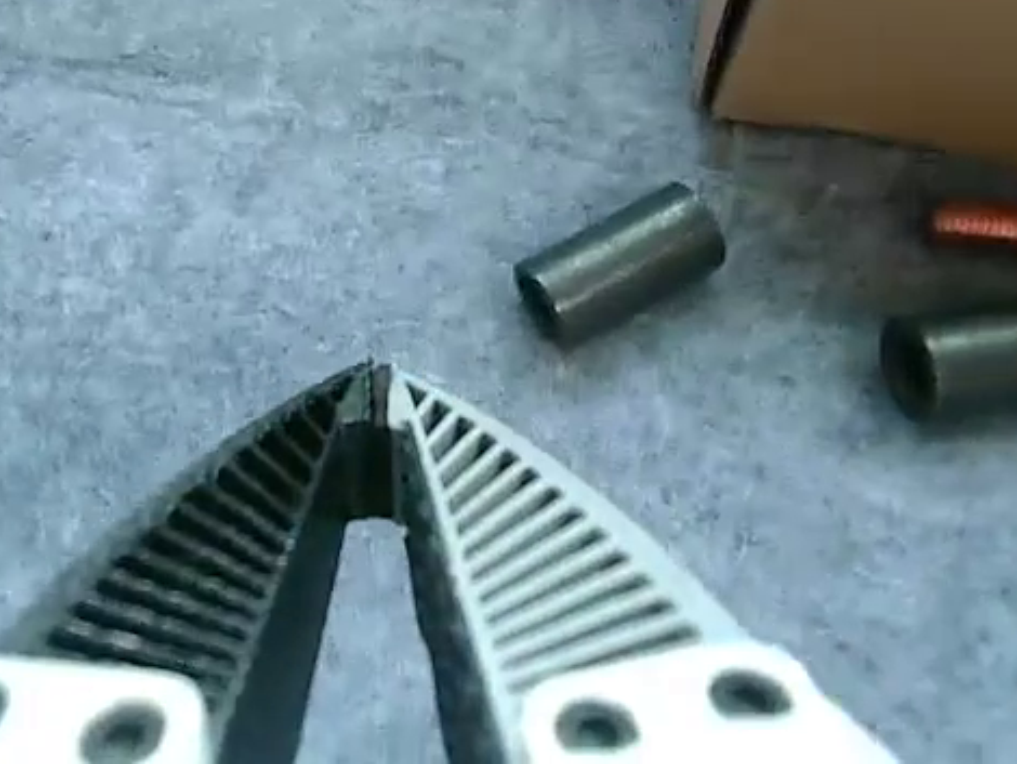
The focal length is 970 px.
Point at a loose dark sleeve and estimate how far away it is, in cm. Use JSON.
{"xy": [622, 262], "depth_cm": 16.7}
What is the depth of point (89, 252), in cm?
19.0
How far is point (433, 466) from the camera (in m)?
0.103
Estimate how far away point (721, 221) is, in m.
0.185
